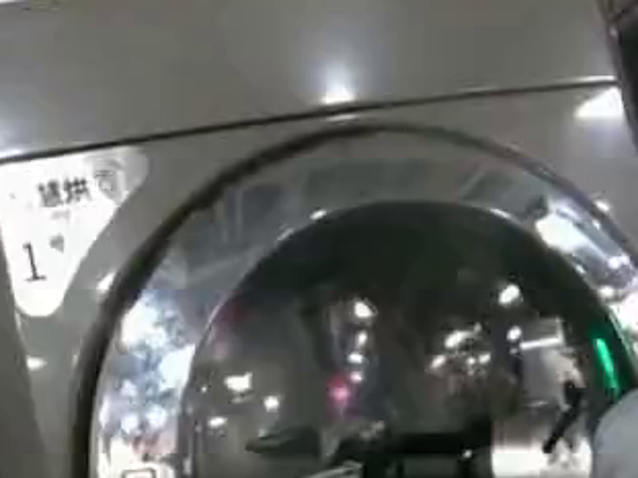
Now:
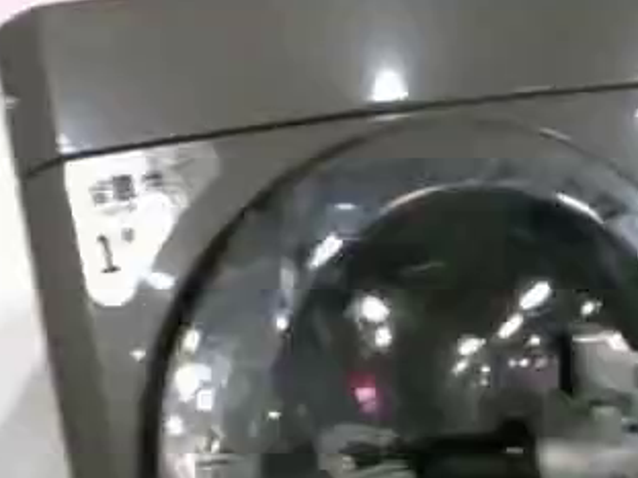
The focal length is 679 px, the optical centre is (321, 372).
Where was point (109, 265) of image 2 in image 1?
[34, 274]
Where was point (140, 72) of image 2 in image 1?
[65, 76]
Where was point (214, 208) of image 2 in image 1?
[143, 215]
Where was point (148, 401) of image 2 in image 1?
[79, 412]
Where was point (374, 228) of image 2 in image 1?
[308, 232]
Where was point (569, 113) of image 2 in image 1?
[502, 116]
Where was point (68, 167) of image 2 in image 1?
out of view
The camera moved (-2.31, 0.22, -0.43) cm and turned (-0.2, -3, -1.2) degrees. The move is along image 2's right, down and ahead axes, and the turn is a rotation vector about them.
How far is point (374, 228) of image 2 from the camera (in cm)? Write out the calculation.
In image 1: (308, 232)
Lens distortion: small
Without the rotation = (308, 232) rotated by (0.2, 3, 1.2) degrees = (347, 230)
Parallax in x = 347 - 374 = -27 px
Pixels from centre = 347 - 321 = 26 px
Depth = (focal length * move right - pixels from centre * move ahead) / parallax = (679 * (-2.31) - 26 * (-0.43)) / (-27) = (-1568.49 - (-11.18)) / (-27) = -1557.31 / (-27) = 57.7 cm
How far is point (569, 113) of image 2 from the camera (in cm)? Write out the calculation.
In image 1: (502, 116)
Lens distortion: small
Without the rotation = (502, 116) rotated by (0.2, 3, 1.2) degrees = (546, 114)
Parallax in x = 546 - 569 = -23 px
Pixels from centre = 546 - 321 = 225 px
Depth = (focal length * move right - pixels from centre * move ahead) / parallax = (679 * (-2.31) - 225 * (-0.43)) / (-23) = (-1568.49 - (-96.75)) / (-23) = -1471.74 / (-23) = 64.0 cm
